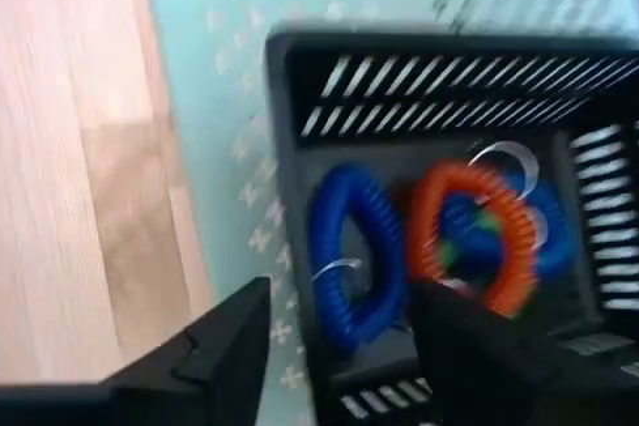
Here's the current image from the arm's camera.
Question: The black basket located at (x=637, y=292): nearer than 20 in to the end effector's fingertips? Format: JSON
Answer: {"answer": true}

